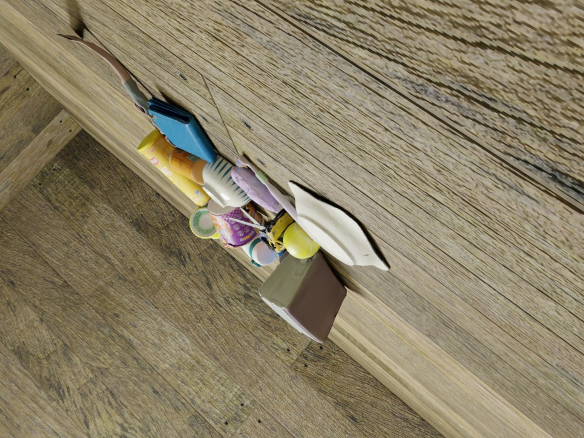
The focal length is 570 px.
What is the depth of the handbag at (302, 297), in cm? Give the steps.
Edges: (266, 278), (330, 330)
Physical size ≈ 17.3 cm
Size in the image = √((330 - 266)² + (330 - 278)²) = 82 px
Distance = focal length · physical size / size in the image = 570 · 17.3 / 82 = 120.3 cm
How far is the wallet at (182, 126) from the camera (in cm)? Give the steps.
Edges: (151, 98), (214, 161)
Physical size ≈ 16.3 cm
Size in the image = √((214 - 151)² + (161 - 98)²) = 89 px
Distance = focal length · physical size / size in the image = 570 · 16.3 / 89 = 104.4 cm
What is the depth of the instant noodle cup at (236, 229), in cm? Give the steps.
Edges: (210, 217), (261, 217)
Physical size ≈ 11.2 cm
Size in the image = 261 - 210 = 51 px
Distance = focal length · physical size / size in the image = 570 · 11.2 / 51 = 125.2 cm
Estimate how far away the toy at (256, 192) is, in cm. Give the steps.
Edges: (233, 166), (277, 212)
Physical size ≈ 11.0 cm
Size in the image = √((277 - 233)² + (212 - 166)²) = 64 px
Distance = focal length · physical size / size in the image = 570 · 11.0 / 64 = 98.0 cm
